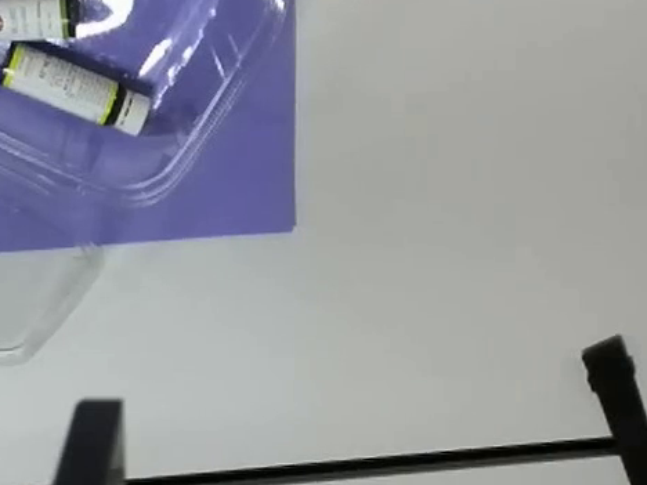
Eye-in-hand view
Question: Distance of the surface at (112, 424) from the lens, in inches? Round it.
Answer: 6

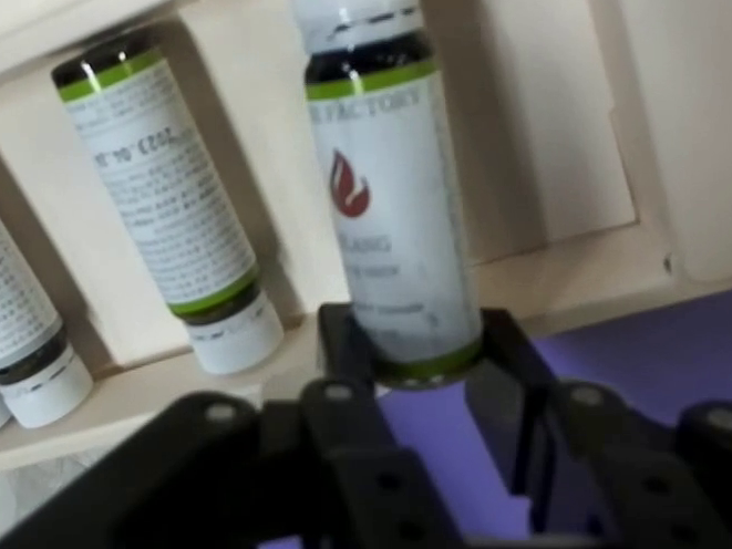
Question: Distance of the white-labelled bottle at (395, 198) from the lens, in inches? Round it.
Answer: 6

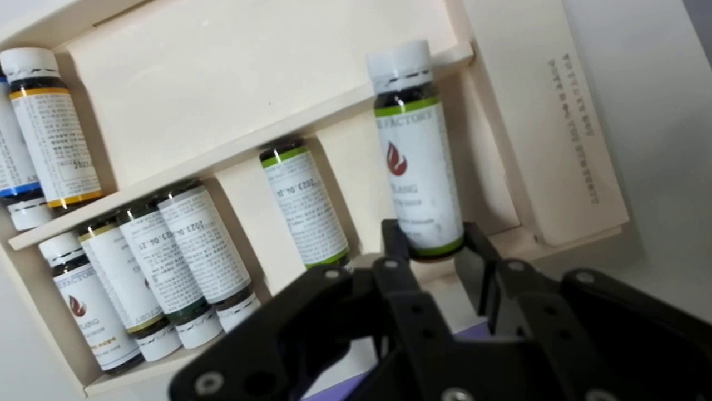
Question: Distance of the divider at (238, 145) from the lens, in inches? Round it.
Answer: 8

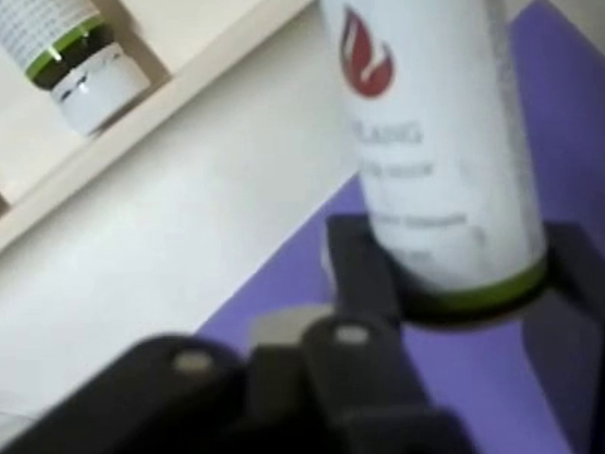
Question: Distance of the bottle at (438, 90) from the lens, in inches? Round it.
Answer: 6

